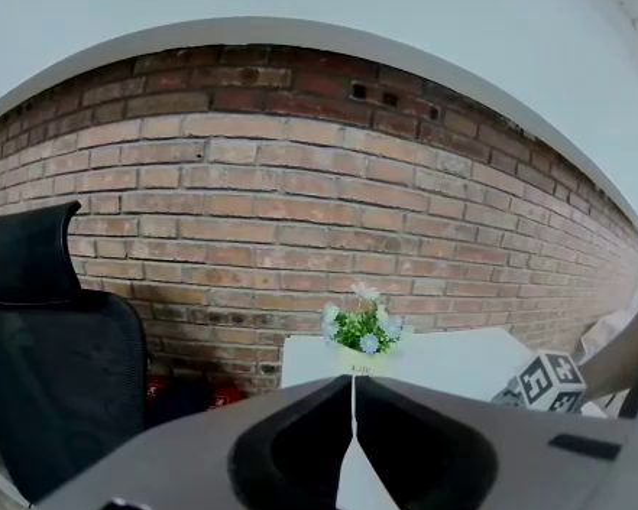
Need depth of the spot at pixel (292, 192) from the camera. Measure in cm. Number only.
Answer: 49.4
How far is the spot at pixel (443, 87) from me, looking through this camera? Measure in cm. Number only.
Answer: 43.7
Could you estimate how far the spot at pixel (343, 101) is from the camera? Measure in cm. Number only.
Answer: 44.5
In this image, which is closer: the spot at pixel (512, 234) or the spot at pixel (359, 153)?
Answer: spot at pixel (359, 153)
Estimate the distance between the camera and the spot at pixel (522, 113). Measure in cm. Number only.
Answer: 36.1
